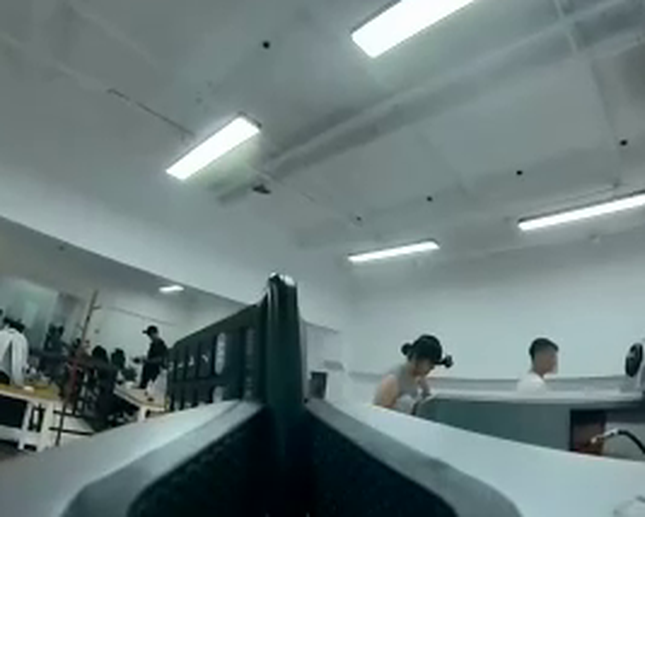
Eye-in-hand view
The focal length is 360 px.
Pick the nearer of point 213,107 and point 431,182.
point 213,107
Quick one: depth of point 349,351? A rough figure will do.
about 5.9 m
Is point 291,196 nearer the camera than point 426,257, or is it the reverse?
point 291,196
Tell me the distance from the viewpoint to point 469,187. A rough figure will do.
about 3.9 m
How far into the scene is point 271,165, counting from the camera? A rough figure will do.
about 3.9 m
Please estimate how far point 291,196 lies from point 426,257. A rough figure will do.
about 2.2 m
